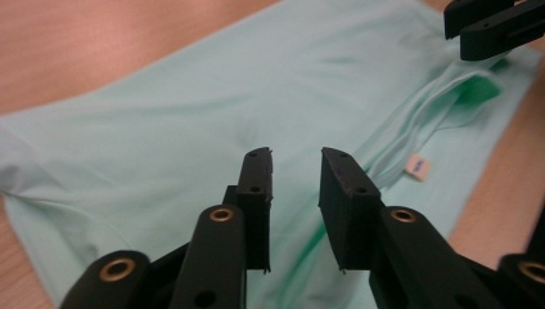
the small white tag at (417, 169) depth estimate (centimeters) = 16.4
estimated 3D distance, the small white tag at (417, 169) to the green cloth at (194, 116) (centimeters) = 13.7
farther from camera (pixel (321, 263) vs pixel (113, 84)) = pixel (113, 84)
point-to-point distance pixel (16, 240)–pixel (321, 263) (centimeters) = 13.6
